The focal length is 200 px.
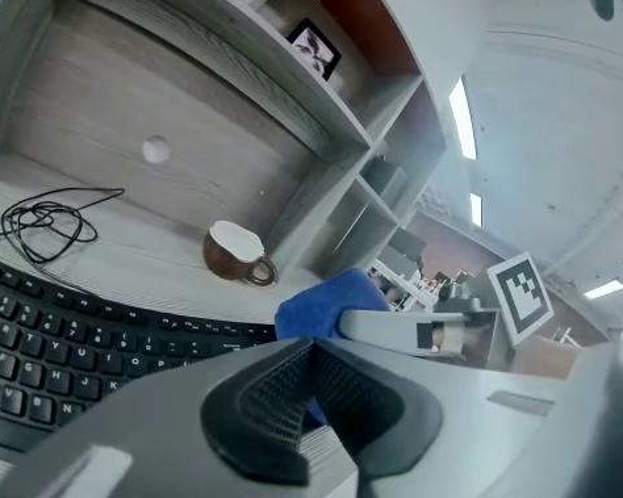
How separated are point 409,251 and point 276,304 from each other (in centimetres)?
271.4

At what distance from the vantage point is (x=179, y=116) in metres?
0.269

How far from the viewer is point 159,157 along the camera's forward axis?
287 mm

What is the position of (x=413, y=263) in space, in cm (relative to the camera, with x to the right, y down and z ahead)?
(136.1, 19.9, 248.9)

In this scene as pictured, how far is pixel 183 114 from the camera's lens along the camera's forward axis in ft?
0.890

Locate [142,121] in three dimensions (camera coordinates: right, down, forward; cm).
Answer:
(-28.9, -21.6, 23.9)

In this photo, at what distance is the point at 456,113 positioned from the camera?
4.879 ft

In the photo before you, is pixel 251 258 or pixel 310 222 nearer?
pixel 251 258

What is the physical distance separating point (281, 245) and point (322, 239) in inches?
7.90

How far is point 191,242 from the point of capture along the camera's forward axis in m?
0.334

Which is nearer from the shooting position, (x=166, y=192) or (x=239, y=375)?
(x=239, y=375)

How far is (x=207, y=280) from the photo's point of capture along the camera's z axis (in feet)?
0.914

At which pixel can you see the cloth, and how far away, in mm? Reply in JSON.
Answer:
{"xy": [325, 304], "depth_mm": 174}

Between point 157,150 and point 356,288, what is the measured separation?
396mm

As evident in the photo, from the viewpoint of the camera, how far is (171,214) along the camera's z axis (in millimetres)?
350

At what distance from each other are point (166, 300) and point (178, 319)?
0.199ft

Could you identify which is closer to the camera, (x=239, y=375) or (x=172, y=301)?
(x=239, y=375)

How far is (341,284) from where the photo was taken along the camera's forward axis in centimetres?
19.6
